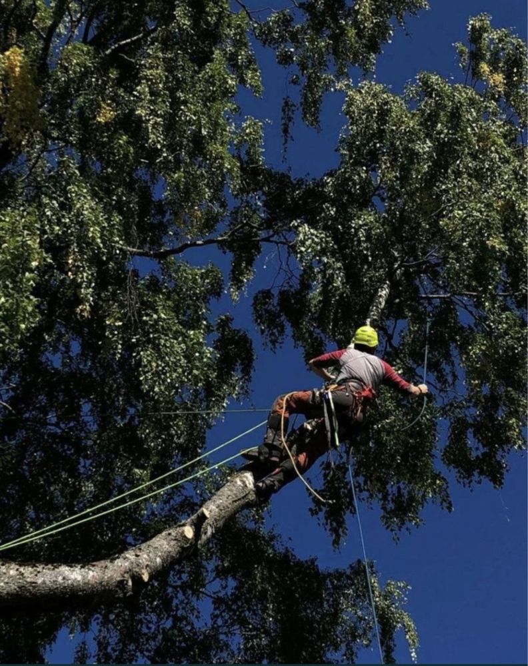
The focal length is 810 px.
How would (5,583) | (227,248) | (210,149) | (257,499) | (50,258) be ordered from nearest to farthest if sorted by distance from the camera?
1. (5,583)
2. (257,499)
3. (50,258)
4. (210,149)
5. (227,248)

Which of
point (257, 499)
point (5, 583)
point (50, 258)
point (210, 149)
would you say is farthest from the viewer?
point (210, 149)

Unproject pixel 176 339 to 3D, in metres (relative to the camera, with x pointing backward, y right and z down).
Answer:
(-6.58, -0.71, 0.06)

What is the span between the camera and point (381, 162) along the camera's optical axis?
23.5 feet

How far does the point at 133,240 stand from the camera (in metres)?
6.83

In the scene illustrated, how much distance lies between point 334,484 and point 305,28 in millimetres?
4669

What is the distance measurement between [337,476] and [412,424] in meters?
1.19

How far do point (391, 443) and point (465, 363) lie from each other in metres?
0.96

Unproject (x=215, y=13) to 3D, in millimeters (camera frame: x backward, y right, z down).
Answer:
(-7348, -439, -2902)

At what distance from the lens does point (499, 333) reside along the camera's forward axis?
6.82m

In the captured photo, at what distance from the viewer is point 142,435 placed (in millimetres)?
6414

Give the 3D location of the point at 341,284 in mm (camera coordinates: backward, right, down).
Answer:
(-6715, 644, -407)

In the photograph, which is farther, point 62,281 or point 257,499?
point 62,281

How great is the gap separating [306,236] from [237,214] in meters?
1.47

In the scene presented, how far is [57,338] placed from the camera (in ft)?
24.9

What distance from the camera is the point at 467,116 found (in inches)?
278

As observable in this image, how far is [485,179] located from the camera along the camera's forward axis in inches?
278

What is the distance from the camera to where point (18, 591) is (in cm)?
322

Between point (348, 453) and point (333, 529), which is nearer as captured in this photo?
point (348, 453)

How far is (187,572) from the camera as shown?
7.01 metres

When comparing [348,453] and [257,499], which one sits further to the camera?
[348,453]

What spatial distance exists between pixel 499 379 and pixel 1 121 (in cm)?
461

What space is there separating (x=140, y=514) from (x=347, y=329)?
2.41m
